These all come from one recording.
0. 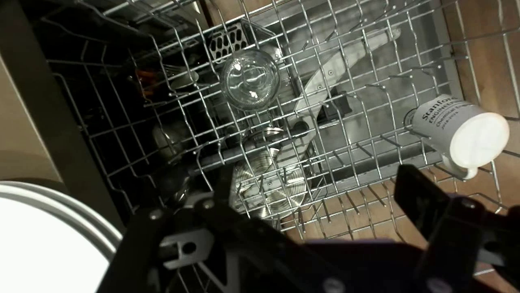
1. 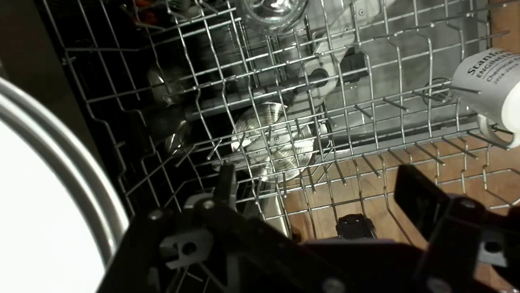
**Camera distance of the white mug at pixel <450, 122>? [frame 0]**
I'd estimate 41.7 cm.

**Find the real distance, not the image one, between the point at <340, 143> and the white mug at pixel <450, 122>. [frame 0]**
18.2 cm or so.

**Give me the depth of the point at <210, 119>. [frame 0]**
Estimated at 54.2 cm.

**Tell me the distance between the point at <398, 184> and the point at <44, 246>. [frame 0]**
That's roughly 22.9 cm.

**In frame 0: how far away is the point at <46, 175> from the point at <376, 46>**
About 49.8 cm apart.

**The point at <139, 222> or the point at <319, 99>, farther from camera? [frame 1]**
The point at <319, 99> is further away.

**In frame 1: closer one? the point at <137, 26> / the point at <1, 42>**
the point at <1, 42>

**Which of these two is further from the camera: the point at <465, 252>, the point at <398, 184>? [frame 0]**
That would be the point at <398, 184>.

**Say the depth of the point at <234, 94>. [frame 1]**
It's roughly 46.2 cm from the lens.

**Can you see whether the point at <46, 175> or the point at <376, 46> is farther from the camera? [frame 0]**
It's the point at <376, 46>.

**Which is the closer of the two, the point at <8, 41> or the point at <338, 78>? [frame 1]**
The point at <8, 41> is closer.

